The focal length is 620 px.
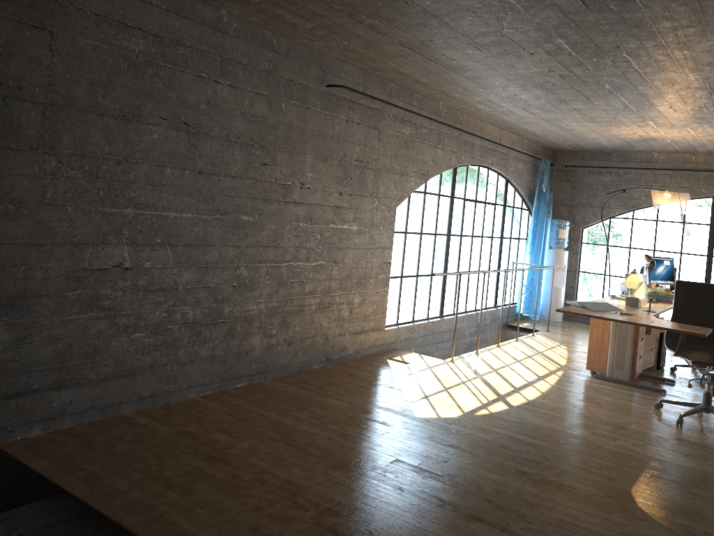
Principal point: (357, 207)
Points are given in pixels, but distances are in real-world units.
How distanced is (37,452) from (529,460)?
258cm

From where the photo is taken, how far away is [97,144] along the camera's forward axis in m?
3.34

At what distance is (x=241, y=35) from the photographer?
412 cm

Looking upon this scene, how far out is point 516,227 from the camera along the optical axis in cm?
3040

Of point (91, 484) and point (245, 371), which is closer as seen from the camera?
point (91, 484)

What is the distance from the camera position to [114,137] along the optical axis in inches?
135

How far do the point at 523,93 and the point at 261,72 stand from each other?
2540 mm

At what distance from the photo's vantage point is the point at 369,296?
18.4 ft

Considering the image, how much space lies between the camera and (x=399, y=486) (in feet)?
9.80

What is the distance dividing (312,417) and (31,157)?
7.22 feet

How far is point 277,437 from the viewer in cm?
347

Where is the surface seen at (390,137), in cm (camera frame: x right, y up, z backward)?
(31, 66, -570)

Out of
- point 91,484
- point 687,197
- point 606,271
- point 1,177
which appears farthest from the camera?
point 606,271

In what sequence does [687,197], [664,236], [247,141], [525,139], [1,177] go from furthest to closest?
[664,236] → [525,139] → [687,197] → [247,141] → [1,177]

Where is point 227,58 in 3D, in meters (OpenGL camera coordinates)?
(-0.85, 0.98, -4.04)

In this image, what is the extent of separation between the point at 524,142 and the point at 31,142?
6.67m

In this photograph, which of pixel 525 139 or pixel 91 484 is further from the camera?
pixel 525 139

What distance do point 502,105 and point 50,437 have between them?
4840mm

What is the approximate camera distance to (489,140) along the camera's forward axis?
7124 mm

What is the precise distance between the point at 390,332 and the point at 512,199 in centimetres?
2381

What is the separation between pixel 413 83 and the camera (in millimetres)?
5598

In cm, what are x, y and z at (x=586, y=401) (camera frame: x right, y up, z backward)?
(179, -151, -481)

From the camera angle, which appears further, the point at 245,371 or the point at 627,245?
the point at 627,245
